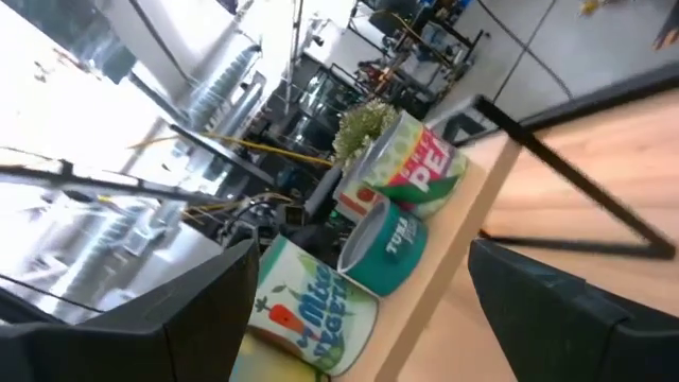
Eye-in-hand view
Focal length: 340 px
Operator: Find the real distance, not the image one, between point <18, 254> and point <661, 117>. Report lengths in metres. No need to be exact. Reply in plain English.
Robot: Measured point to point, point <18, 254> and point <661, 117> are 4.1 metres apart.
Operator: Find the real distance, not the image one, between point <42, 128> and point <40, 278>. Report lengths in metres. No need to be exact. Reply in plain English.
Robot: Measured point to point, point <42, 128> and point <40, 278> are 1.4 metres apart.
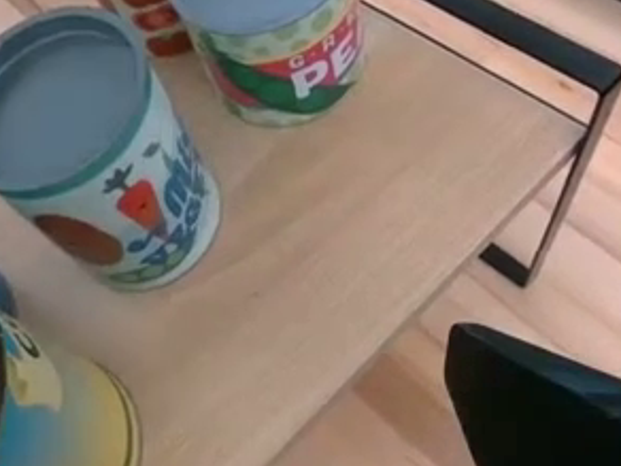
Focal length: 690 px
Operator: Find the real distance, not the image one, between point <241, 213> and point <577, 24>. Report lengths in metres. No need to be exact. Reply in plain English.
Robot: Measured point to point, point <241, 213> and point <577, 24> are 0.3 metres apart.
